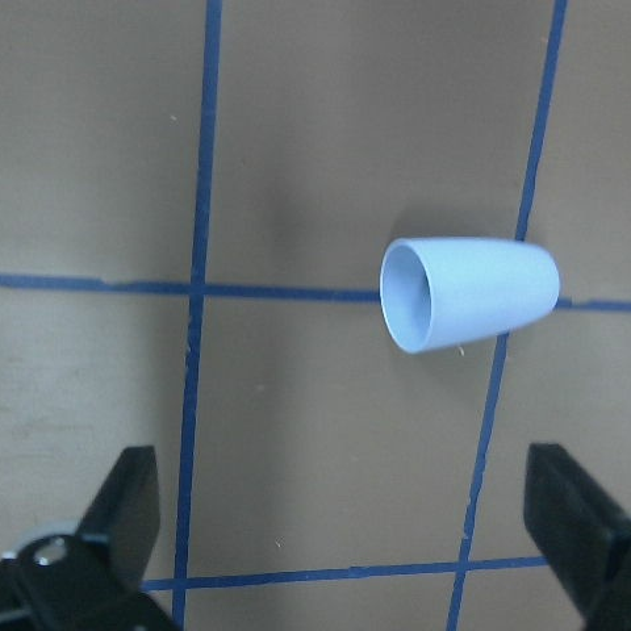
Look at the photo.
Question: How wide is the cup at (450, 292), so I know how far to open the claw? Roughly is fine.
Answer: 0.07 meters

